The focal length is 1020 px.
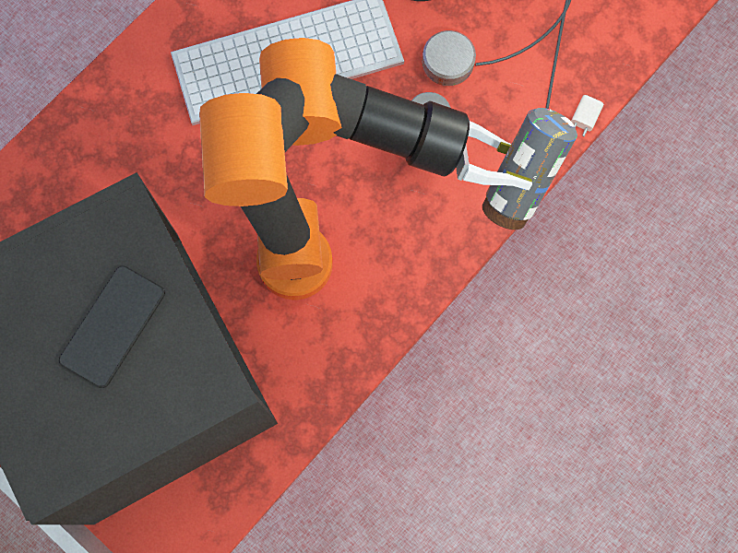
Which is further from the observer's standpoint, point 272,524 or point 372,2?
point 272,524

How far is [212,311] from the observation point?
5.090ft

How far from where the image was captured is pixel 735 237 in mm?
2424

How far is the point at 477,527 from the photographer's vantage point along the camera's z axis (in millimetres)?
2265

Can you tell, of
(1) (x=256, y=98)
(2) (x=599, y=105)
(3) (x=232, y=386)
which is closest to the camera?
(1) (x=256, y=98)

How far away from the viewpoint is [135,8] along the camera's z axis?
2562 millimetres

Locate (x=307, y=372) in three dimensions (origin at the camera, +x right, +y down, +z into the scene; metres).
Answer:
(-0.093, 0.146, 1.546)

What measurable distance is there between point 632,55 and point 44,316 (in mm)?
1015

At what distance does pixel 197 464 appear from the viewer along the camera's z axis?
1.485 m

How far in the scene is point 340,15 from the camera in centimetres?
166.8

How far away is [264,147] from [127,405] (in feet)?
1.293

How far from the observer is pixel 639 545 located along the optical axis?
2.257 m

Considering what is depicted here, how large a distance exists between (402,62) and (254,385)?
0.576 m

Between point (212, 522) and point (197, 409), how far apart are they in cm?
31.8

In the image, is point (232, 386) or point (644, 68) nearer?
point (232, 386)

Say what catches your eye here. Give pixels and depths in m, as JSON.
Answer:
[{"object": "keyboard", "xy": [239, 52], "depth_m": 1.652}]

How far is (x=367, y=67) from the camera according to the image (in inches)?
64.92

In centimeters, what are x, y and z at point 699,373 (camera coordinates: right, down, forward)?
(76.3, 22.4, 234.7)
